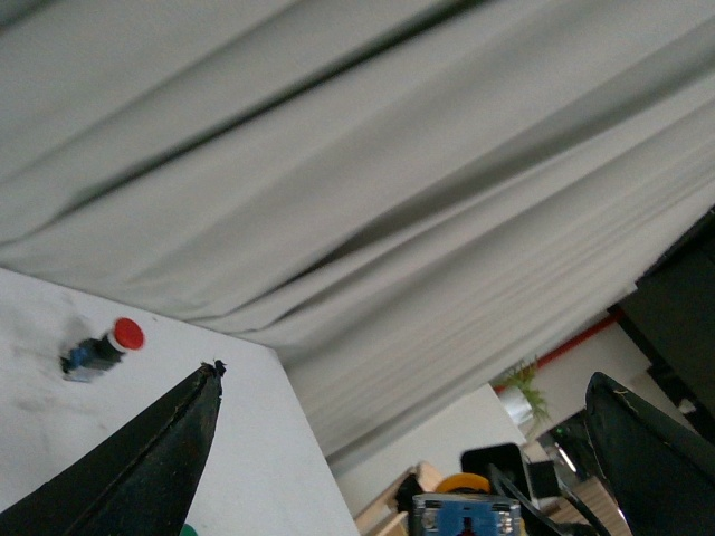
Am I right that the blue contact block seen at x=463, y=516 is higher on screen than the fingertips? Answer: no
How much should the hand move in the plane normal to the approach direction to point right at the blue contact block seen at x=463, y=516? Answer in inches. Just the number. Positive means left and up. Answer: [-1.6, -5.2]
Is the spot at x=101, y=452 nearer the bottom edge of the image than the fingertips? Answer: yes
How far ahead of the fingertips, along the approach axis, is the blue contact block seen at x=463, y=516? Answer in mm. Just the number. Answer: 45
